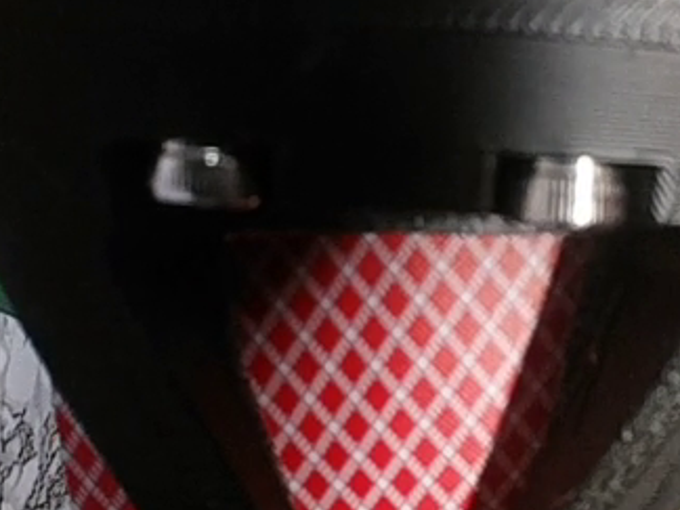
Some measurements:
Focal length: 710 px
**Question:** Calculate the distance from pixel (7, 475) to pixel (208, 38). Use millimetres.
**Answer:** 286

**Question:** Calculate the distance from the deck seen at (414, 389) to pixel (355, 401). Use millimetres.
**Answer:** 5

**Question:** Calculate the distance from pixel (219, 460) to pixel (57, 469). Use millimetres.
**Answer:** 249

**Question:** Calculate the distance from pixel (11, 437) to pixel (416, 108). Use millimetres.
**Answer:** 283

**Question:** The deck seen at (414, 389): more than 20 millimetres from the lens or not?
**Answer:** Yes

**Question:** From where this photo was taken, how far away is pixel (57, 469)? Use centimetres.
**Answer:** 25.8

